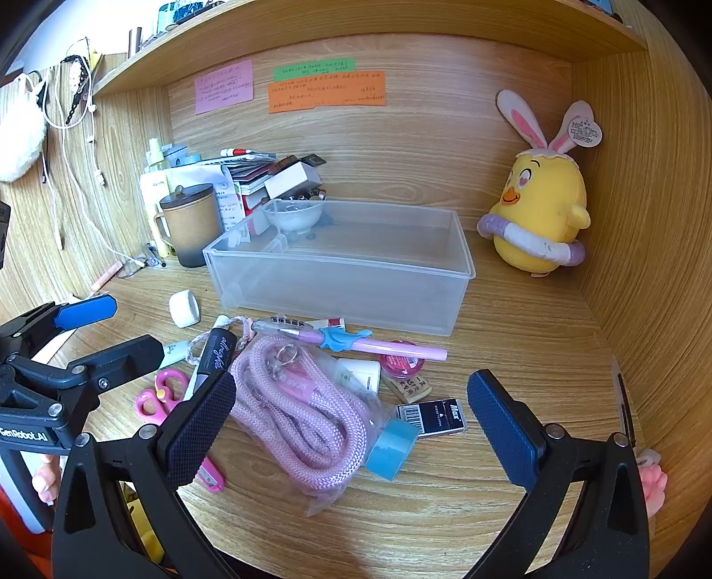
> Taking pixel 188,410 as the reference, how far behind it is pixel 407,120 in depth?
around 295 mm
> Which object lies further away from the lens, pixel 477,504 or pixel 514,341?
pixel 514,341
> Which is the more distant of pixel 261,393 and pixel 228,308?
pixel 228,308
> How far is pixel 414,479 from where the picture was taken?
around 147 mm
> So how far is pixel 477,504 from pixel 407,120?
around 480 mm
